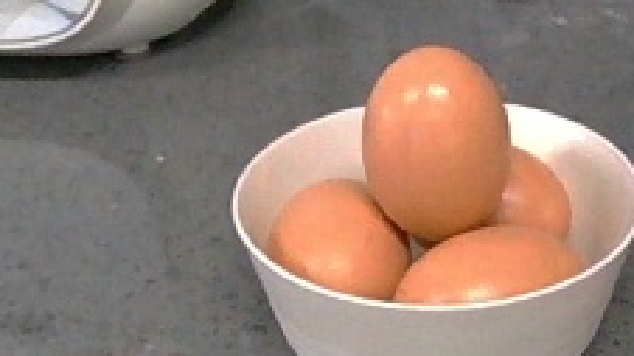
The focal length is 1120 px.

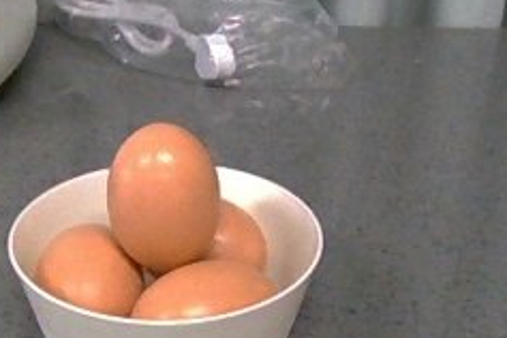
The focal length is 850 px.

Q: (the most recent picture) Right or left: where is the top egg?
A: Left.
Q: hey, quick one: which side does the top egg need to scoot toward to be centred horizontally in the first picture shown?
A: Left.
